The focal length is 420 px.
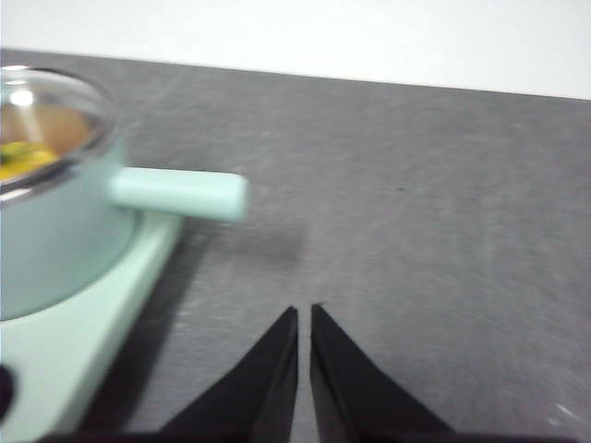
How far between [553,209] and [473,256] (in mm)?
134

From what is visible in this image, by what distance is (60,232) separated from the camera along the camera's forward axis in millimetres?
239

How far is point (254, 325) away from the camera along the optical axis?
1.058 feet

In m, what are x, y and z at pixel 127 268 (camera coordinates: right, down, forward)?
(-0.120, 0.033, 0.286)

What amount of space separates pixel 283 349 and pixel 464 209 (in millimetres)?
394

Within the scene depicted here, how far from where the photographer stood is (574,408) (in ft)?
0.93

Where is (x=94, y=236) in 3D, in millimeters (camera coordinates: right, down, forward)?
(-130, 10, 261)

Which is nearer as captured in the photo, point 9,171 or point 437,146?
point 9,171

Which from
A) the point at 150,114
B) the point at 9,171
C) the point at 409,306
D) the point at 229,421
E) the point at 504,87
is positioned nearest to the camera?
the point at 229,421

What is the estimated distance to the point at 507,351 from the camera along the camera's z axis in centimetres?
31.5

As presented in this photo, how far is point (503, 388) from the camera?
29.3 cm

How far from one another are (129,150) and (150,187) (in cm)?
26.8

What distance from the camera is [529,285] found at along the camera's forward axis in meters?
0.37

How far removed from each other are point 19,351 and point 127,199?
104 millimetres

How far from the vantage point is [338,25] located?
0.64 metres

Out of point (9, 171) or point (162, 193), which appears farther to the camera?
point (9, 171)

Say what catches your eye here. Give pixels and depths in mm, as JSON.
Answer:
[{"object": "pumpkin", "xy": [20, 160], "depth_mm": 289}]

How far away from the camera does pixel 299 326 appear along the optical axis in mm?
324
